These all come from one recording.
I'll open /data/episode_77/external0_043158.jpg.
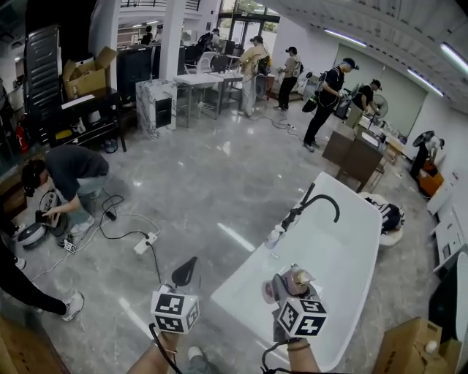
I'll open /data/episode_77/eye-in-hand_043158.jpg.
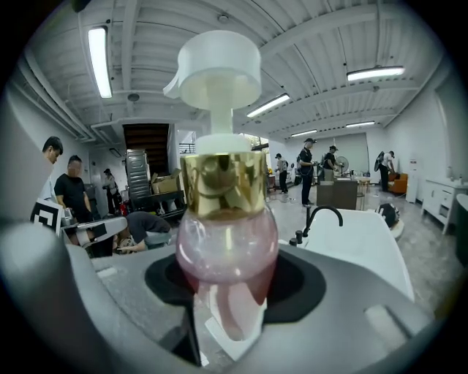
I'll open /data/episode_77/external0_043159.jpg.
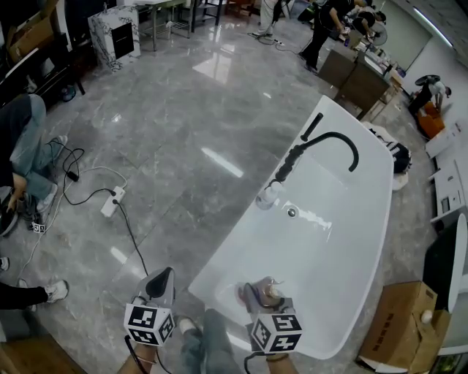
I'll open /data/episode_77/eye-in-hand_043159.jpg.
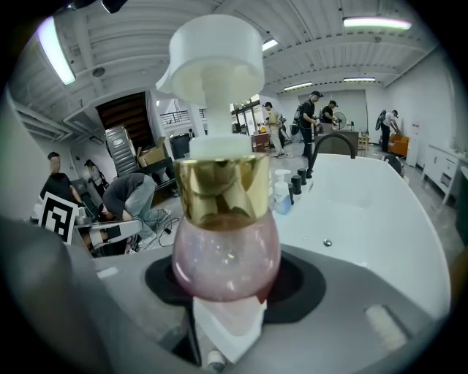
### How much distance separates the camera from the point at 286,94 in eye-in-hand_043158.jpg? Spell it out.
one hundred seventy-six centimetres

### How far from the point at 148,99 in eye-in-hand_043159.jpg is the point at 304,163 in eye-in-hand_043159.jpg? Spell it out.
four hundred forty-five centimetres

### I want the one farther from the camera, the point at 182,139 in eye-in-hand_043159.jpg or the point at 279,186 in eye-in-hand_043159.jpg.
the point at 182,139 in eye-in-hand_043159.jpg

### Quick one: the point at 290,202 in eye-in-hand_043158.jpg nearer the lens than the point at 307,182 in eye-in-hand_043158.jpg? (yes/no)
no

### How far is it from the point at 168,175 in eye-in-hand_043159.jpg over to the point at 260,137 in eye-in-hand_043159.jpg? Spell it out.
three hundred eighty-five centimetres

